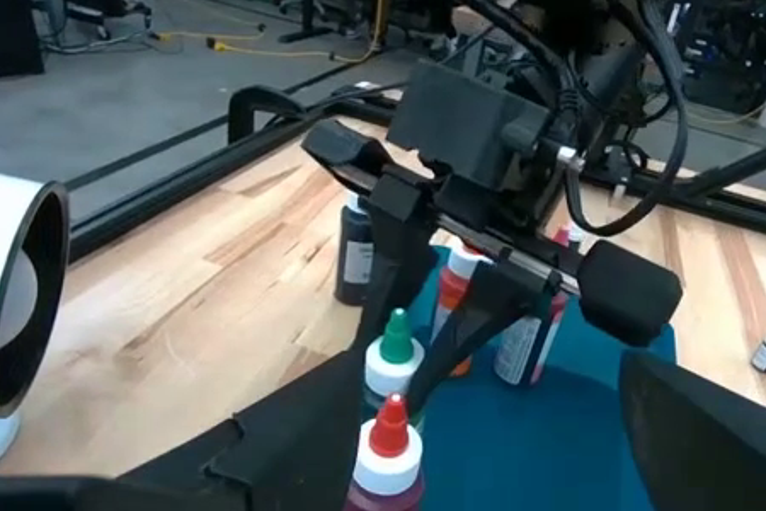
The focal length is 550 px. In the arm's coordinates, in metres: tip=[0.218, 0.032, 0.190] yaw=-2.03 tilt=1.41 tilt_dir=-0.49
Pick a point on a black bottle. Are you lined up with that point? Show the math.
Black bottle: pixel (358, 241)
Going straight down, the gripper lands: below the image
Offset right in the image ≈ -0.053 m
Offset up in the image ≈ 0.284 m
Image right, in the arm's axes = (cos(yaw), sin(yaw)) = (cos(-2.03), sin(-2.03)) = (-0.443, -0.896)
Image up, in the arm's axes = (-sin(yaw), cos(yaw)) = (0.896, -0.443)
Move = offset right × image right + offset up × image up = -0.053 × (-0.443, -0.896) + 0.284 × (0.896, -0.443) = (0.278, -0.078) m
New position = tip + move = (0.218, 0.032) + (0.278, -0.078) = (0.496, -0.046) m
Length of the move = √(0.278² + (-0.078)²) = 0.289 m
Lined up (within 0.02 m)? 0.289 ≥ 0.02, so no
